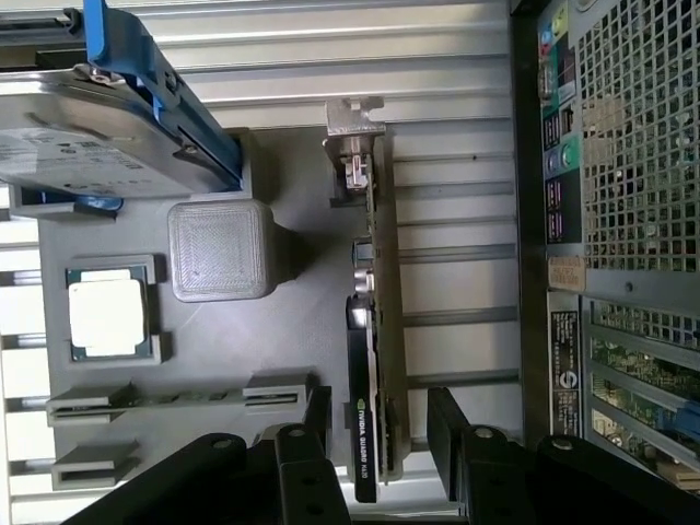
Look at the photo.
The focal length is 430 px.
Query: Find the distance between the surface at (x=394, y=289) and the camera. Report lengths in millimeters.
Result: approximately 261 millimetres
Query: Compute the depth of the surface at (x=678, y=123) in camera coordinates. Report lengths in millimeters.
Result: approximately 147 millimetres
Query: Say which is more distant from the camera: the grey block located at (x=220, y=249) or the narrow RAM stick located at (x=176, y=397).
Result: the narrow RAM stick
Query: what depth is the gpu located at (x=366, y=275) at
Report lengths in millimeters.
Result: approximately 189 millimetres
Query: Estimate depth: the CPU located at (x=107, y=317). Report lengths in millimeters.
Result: approximately 245 millimetres
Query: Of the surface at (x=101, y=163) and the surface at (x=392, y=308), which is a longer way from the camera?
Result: the surface at (x=392, y=308)
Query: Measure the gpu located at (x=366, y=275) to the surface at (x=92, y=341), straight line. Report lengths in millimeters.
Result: approximately 169 millimetres
